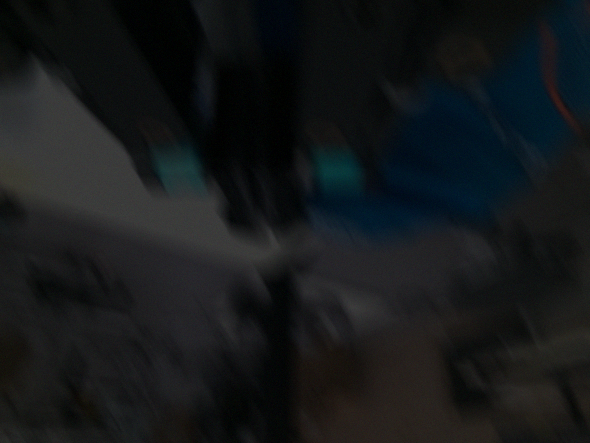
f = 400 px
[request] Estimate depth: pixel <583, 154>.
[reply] About 1.29 meters.
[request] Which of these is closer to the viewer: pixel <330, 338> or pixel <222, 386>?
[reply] Looks like pixel <330, 338>.
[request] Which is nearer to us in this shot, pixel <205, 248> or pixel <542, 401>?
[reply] Pixel <205, 248> sits closer.
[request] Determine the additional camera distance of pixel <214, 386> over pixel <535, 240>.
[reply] Pixel <214, 386> is farther by 1.76 meters.
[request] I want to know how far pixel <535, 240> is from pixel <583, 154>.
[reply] 0.69 meters
